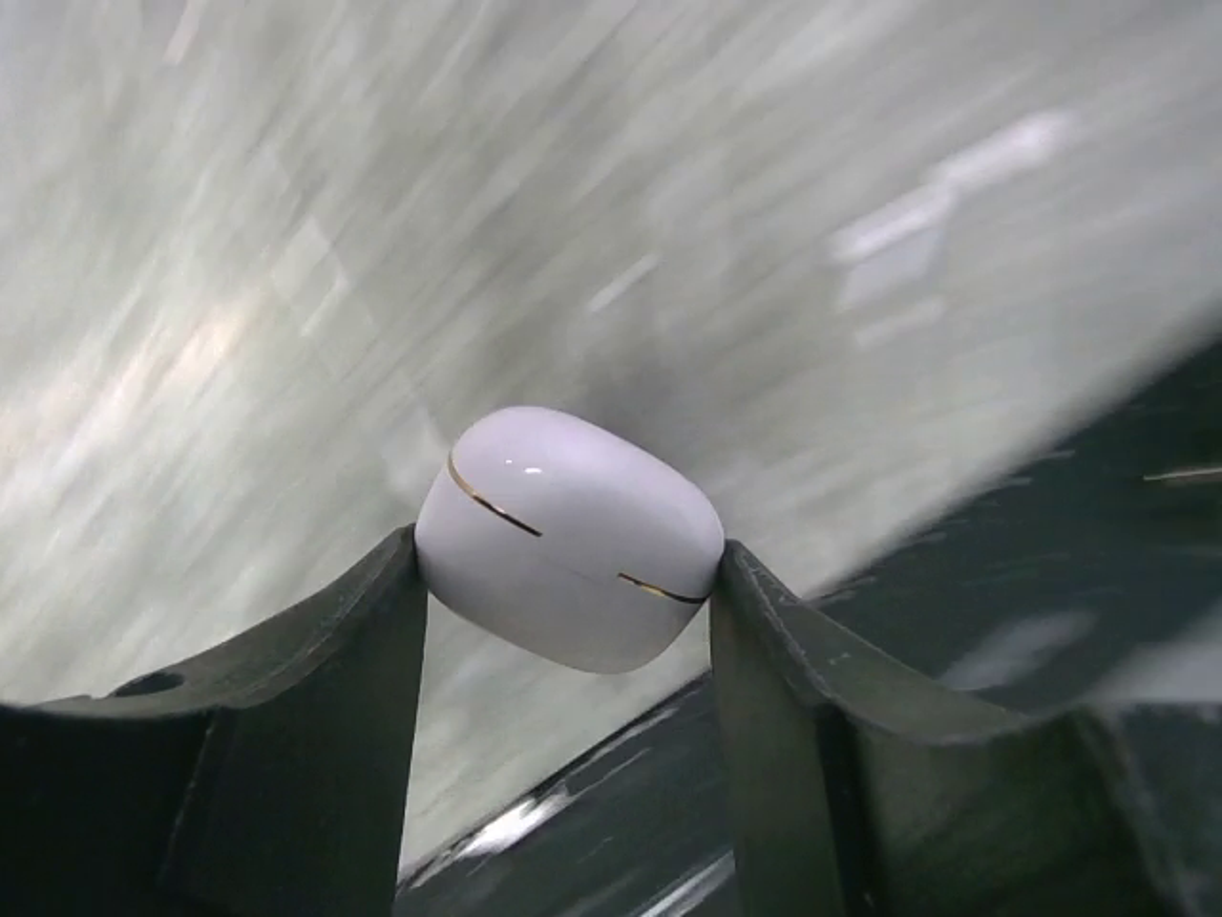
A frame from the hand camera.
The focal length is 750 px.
Could you tell me whether the white pod would fit into a gap 20 millimetres wide? Yes or no?
no
Range to the white pod (mm)?
126
